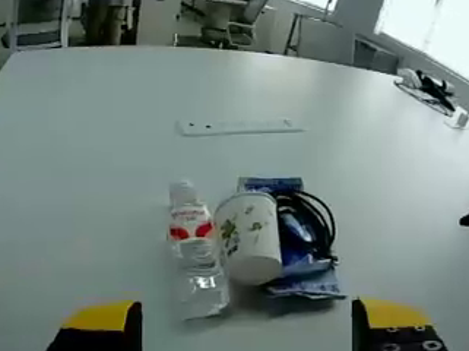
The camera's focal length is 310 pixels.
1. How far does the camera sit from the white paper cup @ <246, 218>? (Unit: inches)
It's roughly 12.1 in from the lens.
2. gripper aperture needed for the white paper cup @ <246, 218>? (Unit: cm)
Around 5.7 cm, I'd say.
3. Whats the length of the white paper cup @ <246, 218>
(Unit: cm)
I'd put the white paper cup @ <246, 218> at 9.7 cm.
